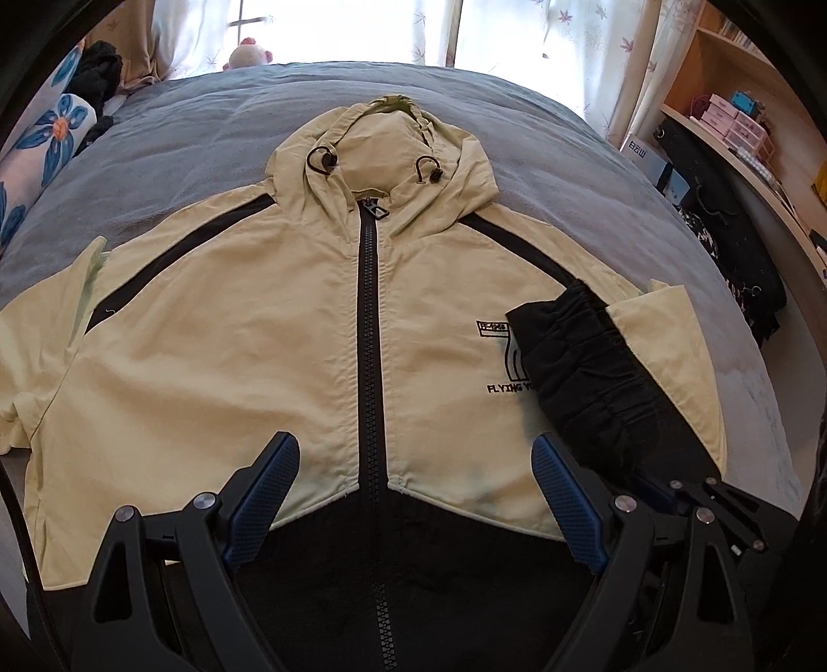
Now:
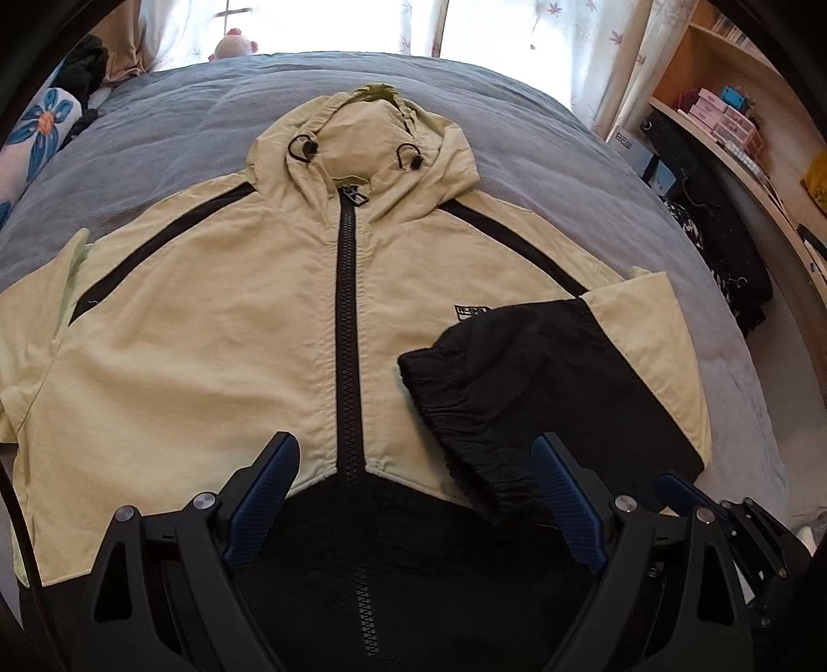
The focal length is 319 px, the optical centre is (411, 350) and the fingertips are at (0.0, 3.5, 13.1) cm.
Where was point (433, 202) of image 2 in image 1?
[453, 216]
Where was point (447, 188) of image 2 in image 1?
[467, 201]
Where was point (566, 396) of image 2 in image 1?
[589, 410]
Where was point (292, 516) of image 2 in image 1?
[311, 531]
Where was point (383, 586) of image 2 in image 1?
[401, 603]
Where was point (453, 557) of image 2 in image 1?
[472, 573]
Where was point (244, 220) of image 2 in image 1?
[263, 233]
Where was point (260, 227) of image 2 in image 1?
[279, 240]
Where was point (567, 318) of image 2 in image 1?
[589, 332]
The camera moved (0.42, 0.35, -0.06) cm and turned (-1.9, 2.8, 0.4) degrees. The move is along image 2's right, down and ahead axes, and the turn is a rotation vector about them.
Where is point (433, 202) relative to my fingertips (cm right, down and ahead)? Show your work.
In image 1: (453, 216)
Lens distortion: small
With the camera's turn undone = (453, 216) rotated by (1.9, -2.8, -0.4) degrees = (437, 204)
Shift in x = 437 - 433 = 4 px, too small to triangulate
Depth by eye ≈ 27.7 cm
Right of the camera ≈ 2.1 cm
Down from the camera ≈ -13.9 cm
From the fingertips = (right, down, depth) - fingertips = (2.1, -13.9, 27.7) - (0.0, 3.5, 13.1) = (2.1, -17.4, 14.6) cm
If I closed now, would that point be between the fingertips? no
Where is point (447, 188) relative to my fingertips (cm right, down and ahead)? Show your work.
In image 1: (467, 201)
Lens distortion: too large to triangulate
Depth by eye ≈ 28.5 cm
Right of the camera ≈ 3.6 cm
Down from the camera ≈ -16.0 cm
From the fingertips = (right, down, depth) - fingertips = (3.6, -16.0, 28.5) - (0.0, 3.5, 13.1) = (3.6, -19.5, 15.4) cm
If I closed now, would that point be between the fingertips? no
